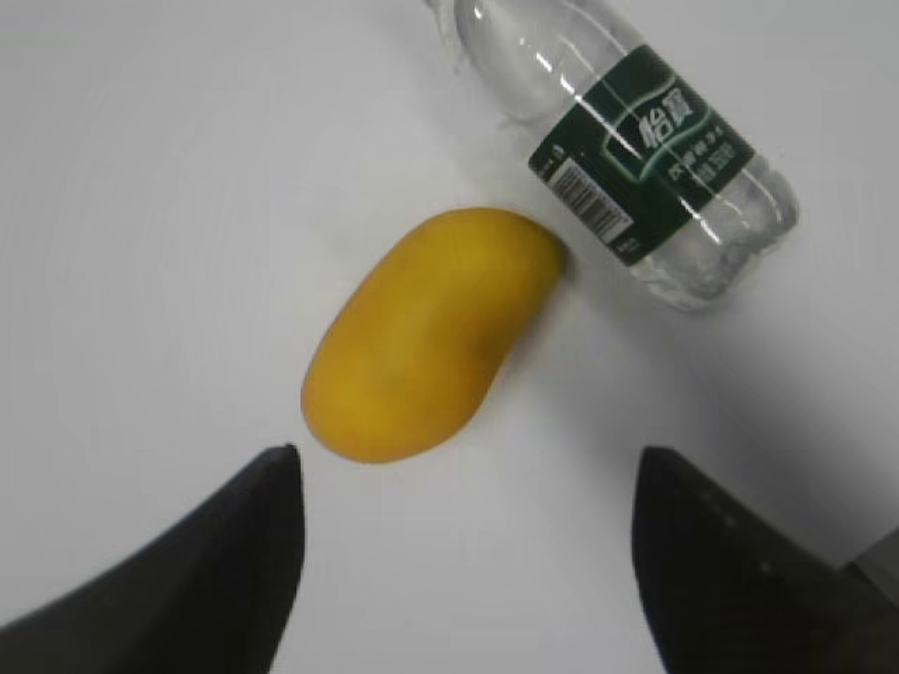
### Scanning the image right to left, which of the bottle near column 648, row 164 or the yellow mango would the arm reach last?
the yellow mango

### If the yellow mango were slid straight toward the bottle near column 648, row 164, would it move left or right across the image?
right

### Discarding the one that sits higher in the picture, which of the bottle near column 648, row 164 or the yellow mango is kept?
the yellow mango

